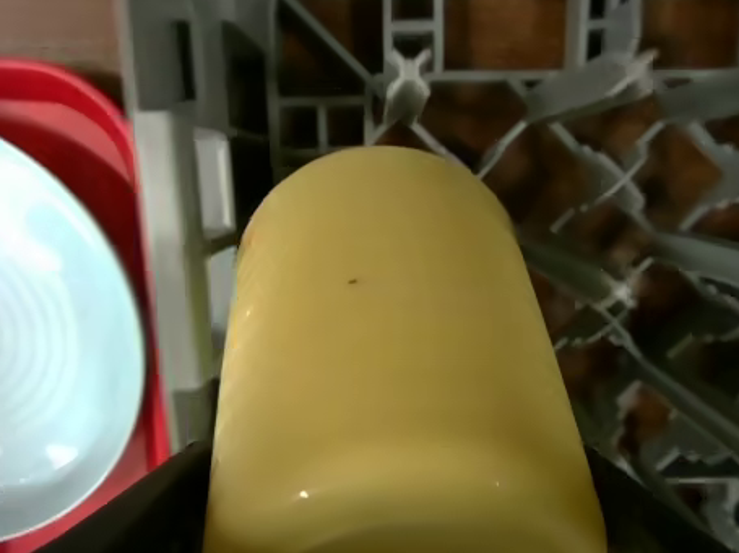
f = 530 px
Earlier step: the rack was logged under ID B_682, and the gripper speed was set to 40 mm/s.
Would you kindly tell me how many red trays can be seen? There is one red tray.
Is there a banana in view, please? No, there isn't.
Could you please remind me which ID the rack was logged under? B_682
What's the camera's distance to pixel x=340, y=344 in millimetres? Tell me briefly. The depth is 77 millimeters.
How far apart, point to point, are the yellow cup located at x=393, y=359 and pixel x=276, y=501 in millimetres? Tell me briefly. Best guess: 23 millimeters.
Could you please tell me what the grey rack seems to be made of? The grey rack seems to be made of plastic.
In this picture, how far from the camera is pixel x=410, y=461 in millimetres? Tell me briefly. I'd estimate 64 millimeters.
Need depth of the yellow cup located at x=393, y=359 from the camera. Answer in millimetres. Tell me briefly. Looks like 73 millimeters.
